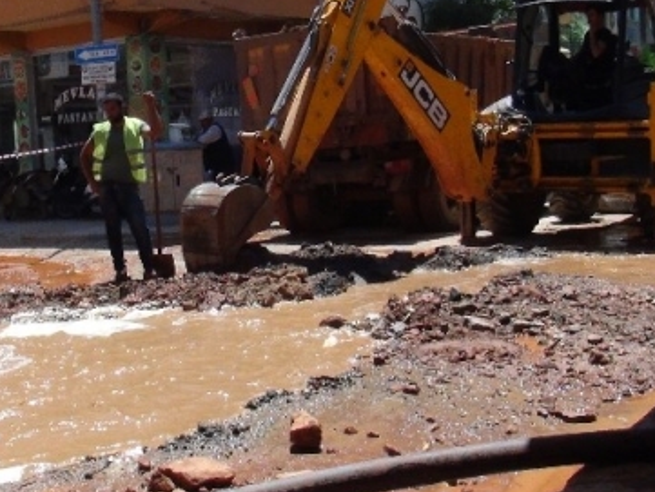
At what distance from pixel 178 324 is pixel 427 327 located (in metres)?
1.84

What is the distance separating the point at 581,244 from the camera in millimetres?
11467

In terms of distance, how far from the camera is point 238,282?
28.4 feet

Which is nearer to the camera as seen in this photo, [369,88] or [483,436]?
[483,436]

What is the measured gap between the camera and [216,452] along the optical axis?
14.7 feet

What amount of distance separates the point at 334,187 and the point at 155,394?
7639 mm

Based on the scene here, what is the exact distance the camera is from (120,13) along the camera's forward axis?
17401 mm

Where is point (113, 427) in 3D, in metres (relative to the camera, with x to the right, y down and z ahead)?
(-1.01, 0.86, 5.09)

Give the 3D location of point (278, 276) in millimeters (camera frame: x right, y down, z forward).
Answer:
(-398, 247, 8741)

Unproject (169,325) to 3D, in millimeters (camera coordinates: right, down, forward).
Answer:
(-1102, 558, 7527)

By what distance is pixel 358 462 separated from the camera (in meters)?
4.25

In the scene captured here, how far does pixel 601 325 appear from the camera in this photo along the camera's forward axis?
681cm

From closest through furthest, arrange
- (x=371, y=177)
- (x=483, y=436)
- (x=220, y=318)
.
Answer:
(x=483, y=436) < (x=220, y=318) < (x=371, y=177)

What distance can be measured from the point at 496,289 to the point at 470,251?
7.82ft

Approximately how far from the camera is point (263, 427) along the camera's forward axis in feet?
15.9

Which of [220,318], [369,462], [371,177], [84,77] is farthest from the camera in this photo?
[84,77]

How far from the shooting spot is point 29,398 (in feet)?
18.6

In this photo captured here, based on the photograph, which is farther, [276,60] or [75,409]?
[276,60]

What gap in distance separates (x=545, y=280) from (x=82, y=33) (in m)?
12.4

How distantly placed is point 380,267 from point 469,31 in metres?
6.39

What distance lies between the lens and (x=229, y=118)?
1901cm

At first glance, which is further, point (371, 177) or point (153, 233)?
point (153, 233)

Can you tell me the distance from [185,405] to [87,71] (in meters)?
10.7
